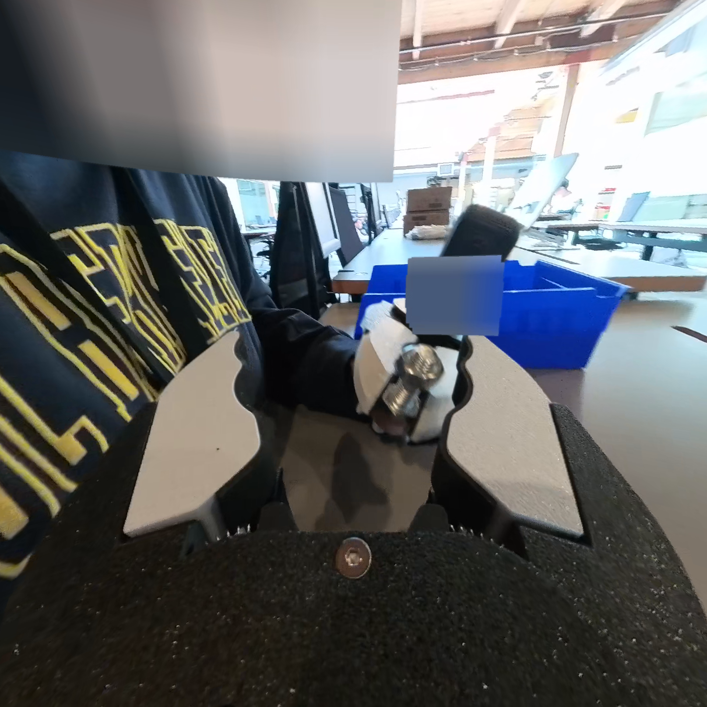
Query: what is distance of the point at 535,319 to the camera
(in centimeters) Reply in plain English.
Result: The camera is 33 cm from the point at 535,319.
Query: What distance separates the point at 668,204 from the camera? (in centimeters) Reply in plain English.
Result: The camera is 437 cm from the point at 668,204.
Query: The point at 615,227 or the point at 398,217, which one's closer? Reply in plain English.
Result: The closer one is the point at 615,227.
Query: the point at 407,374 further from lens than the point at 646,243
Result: No
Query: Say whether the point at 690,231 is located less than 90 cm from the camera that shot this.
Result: No
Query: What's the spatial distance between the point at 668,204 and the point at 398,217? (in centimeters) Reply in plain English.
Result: It comes to 399 cm.
